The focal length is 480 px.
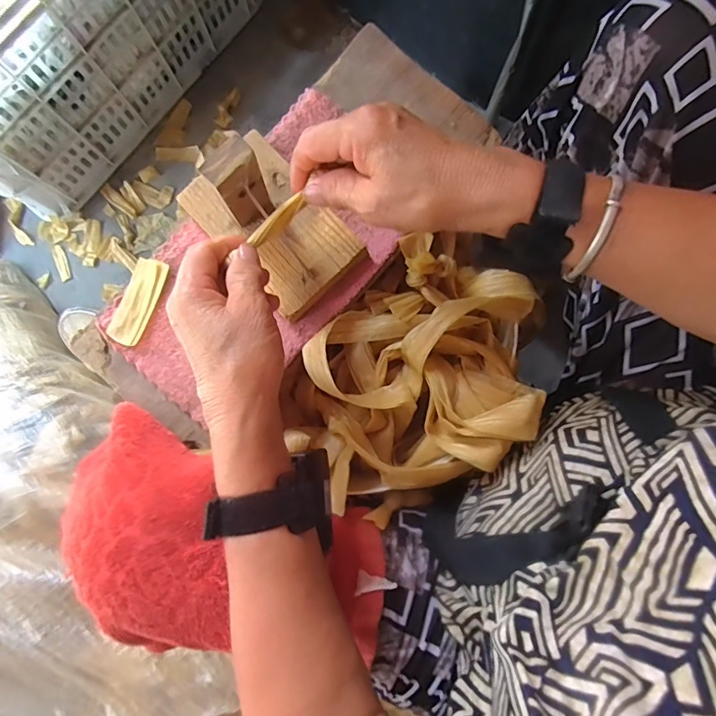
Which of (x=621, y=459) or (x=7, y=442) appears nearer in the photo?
(x=621, y=459)

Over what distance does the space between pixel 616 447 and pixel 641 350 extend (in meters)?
0.10

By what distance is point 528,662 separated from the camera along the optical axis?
24.5 cm

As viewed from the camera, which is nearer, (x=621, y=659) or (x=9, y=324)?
(x=621, y=659)

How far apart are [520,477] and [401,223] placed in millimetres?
216

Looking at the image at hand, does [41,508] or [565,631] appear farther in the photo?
[41,508]

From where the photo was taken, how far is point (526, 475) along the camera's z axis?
36.5 centimetres

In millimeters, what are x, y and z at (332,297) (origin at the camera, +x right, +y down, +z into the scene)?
(-22, -51, 407)

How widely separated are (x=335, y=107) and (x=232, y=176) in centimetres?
16.8

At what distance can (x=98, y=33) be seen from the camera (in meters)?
0.60

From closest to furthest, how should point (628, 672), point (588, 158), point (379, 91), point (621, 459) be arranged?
point (628, 672), point (621, 459), point (588, 158), point (379, 91)

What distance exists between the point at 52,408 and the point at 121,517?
36.7 centimetres

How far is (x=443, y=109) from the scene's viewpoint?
421mm

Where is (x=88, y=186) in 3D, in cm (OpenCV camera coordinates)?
(-42.1, -26.8, 74.8)

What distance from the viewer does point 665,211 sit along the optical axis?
260mm

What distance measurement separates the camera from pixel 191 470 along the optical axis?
0.34 m

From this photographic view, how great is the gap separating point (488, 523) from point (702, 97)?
31.5cm

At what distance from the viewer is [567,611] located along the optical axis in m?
0.26

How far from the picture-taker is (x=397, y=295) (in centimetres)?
42.7

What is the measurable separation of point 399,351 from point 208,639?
25.9 cm

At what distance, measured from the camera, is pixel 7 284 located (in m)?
0.71

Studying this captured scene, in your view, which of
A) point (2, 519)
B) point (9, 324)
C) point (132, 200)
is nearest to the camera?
point (2, 519)

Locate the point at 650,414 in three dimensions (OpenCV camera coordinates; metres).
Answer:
(0.211, 0.041, 0.347)
